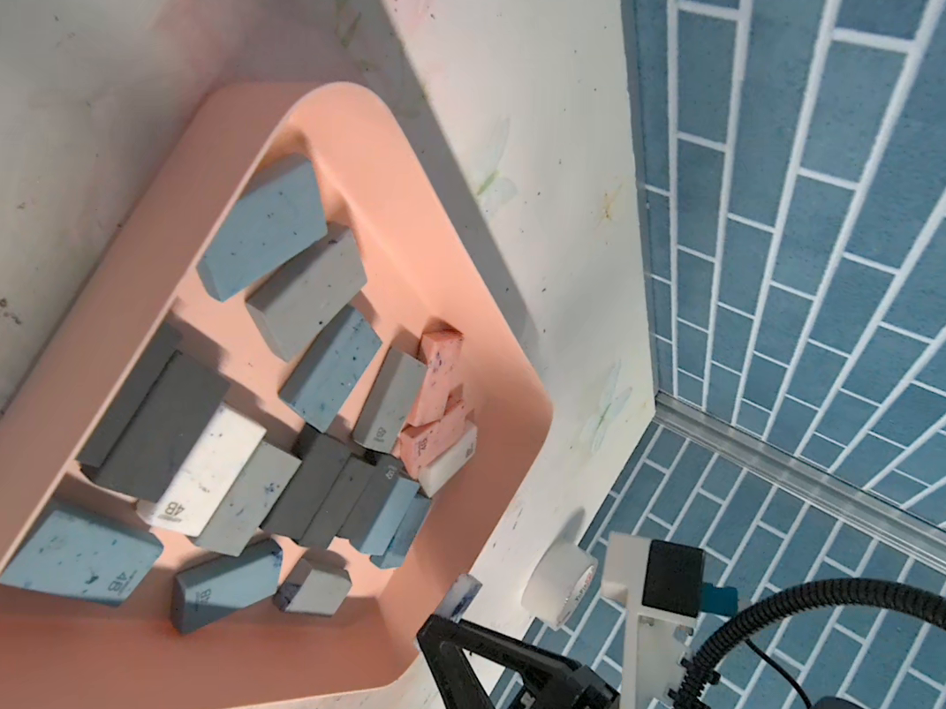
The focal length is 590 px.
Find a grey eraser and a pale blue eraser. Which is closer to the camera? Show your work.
Grey eraser: at (317, 282), depth ≈ 20.8 cm
Pale blue eraser: at (335, 362), depth ≈ 23.4 cm
Comparison: 20.8 < 23.4
Answer: grey eraser
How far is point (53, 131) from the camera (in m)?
0.140
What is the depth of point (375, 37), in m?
0.199
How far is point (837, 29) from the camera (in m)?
0.292
